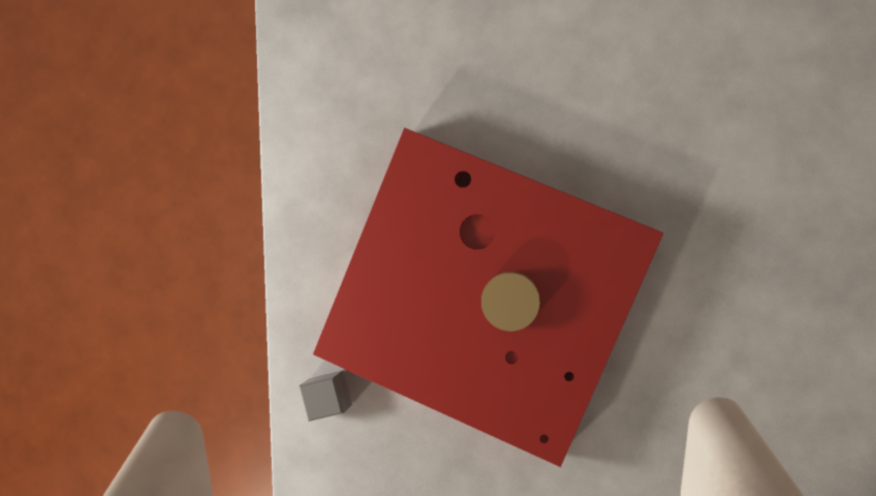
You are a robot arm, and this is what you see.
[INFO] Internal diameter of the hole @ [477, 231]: 25 millimetres
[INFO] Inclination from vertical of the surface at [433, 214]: 90°
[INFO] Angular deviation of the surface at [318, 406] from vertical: 90°
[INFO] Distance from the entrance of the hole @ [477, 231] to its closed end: 6 millimetres
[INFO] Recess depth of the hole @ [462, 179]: 22 millimetres
